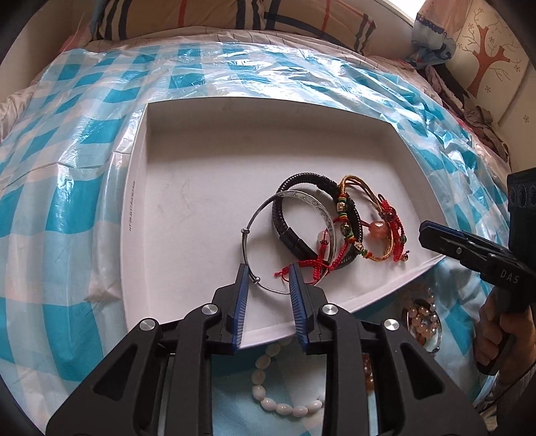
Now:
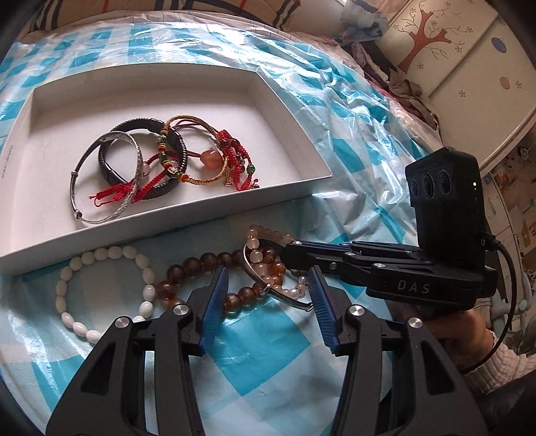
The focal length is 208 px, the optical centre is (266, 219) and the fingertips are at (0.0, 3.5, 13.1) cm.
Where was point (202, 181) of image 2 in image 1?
[380, 258]
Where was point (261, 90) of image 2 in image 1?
[398, 147]
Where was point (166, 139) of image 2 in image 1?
[345, 207]
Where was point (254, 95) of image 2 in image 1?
[389, 149]
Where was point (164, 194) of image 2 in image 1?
[342, 267]
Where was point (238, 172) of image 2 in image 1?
[398, 246]
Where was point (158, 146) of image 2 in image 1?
[339, 215]
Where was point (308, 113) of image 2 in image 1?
[437, 180]
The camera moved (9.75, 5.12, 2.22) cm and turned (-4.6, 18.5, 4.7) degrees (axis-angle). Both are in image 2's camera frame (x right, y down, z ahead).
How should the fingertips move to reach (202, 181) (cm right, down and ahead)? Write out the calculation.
Match in image 1: (380, 258)
Lens distortion: too large to triangulate
Depth ≈ 14.3 cm
Right of the camera ≈ -4.6 cm
Down from the camera ≈ -2.7 cm
From the fingertips = (right, down, depth) - fingertips = (-4.6, -2.7, 14.3) - (0.0, 3.5, 13.1) = (-4.6, -6.2, 1.2) cm
Between the fingers? no
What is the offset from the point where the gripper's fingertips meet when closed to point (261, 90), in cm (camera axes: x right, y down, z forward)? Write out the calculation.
Match in image 1: (398, 147)
Lens distortion: too large to triangulate
Depth ≈ 23.9 cm
Right of the camera ≈ -0.7 cm
Down from the camera ≈ -17.2 cm
From the fingertips = (right, down, depth) - fingertips = (-0.7, -17.2, 23.9) - (0.0, 3.5, 13.1) = (-0.7, -20.7, 10.8) cm
Between the fingers? no
